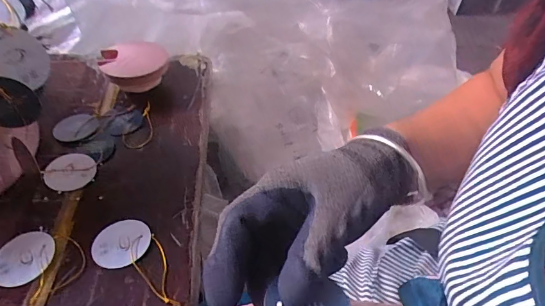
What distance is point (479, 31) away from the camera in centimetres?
183.3

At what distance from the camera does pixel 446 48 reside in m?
0.502

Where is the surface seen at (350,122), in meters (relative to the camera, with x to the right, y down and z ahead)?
(0.128, -0.050, 0.623)

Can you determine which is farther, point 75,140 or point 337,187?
point 75,140

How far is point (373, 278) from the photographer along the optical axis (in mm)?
414

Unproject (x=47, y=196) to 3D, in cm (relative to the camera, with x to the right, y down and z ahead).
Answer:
(-23.5, 4.6, 39.7)

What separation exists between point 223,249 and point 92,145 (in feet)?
0.956

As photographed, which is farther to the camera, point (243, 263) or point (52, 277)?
point (52, 277)

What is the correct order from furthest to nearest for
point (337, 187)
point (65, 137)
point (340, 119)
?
1. point (340, 119)
2. point (65, 137)
3. point (337, 187)

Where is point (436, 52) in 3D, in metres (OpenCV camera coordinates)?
(0.218, -0.134, 0.503)

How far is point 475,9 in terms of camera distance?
6.105 ft

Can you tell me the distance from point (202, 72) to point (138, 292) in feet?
1.094

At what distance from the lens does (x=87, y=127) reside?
1.530ft

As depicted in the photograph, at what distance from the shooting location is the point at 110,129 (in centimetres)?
46.7

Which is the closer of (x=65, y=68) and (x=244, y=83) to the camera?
(x=65, y=68)

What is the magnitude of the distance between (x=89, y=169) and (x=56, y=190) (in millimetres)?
38

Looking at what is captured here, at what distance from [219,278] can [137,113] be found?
0.321 metres

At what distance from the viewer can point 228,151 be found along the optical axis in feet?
2.270

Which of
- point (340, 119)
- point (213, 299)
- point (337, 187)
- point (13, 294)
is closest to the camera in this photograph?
point (213, 299)

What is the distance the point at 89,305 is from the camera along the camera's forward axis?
0.325 m

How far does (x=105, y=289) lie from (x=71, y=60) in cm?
36.8

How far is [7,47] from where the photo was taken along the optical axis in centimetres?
31.5

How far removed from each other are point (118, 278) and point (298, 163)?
0.205 m
